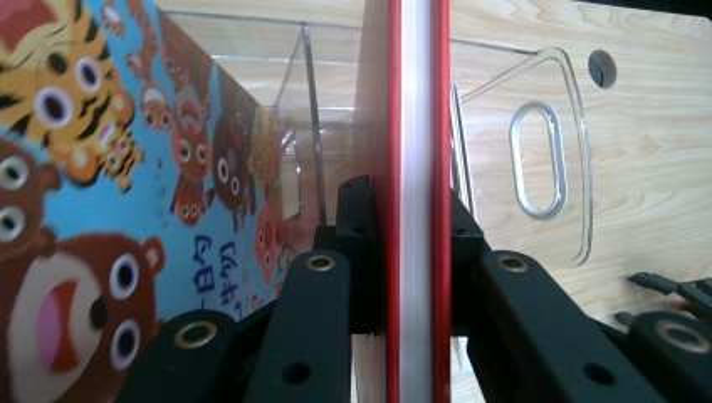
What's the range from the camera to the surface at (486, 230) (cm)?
Maybe 37 cm.
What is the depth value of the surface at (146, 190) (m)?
Roughly 0.11 m.
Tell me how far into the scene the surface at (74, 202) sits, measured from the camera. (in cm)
Close to 9 cm.
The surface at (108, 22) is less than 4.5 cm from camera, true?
no
